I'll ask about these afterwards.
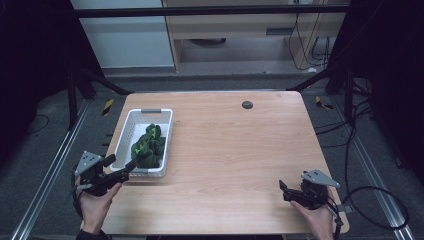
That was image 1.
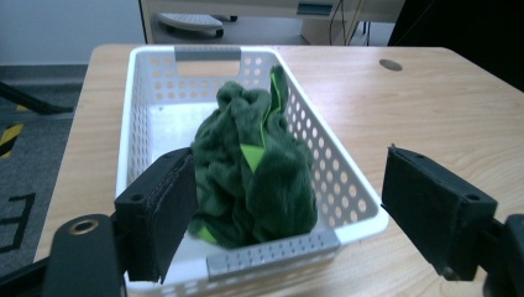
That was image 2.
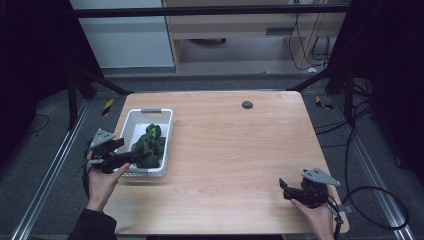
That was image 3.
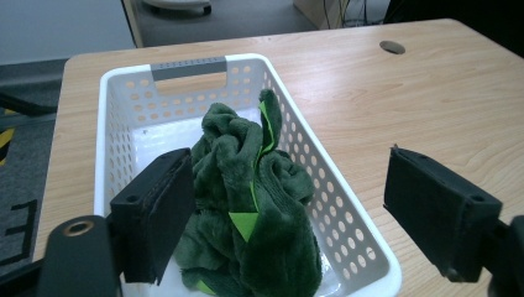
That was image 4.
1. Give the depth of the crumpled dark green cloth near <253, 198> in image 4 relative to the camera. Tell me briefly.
Looks like 15.9 cm.
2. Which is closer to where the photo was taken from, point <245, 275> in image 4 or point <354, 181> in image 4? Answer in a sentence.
That's point <245, 275> in image 4.
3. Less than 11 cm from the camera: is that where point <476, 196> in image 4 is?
Yes.
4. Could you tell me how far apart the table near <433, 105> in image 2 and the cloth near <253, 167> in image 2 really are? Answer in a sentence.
The distance is about 41.5 cm.
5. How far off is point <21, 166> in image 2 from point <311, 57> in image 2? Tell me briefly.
Straight line: 103.0 cm.
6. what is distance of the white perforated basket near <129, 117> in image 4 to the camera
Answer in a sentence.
I'd say 29.6 cm.
